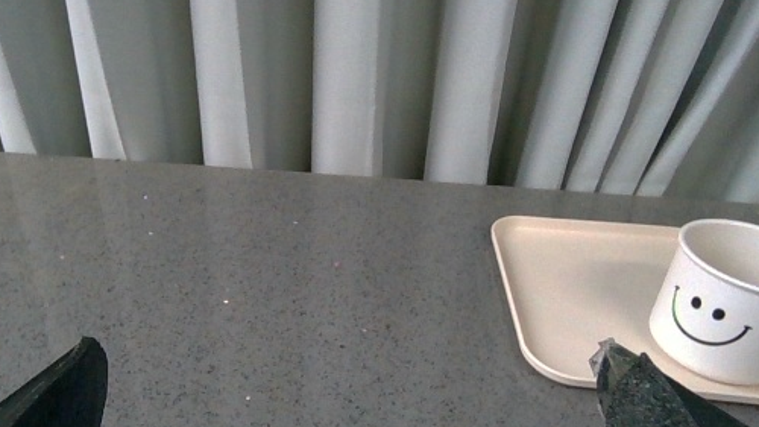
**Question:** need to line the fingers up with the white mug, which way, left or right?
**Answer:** right

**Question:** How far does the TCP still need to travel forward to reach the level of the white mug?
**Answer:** 24.4 centimetres

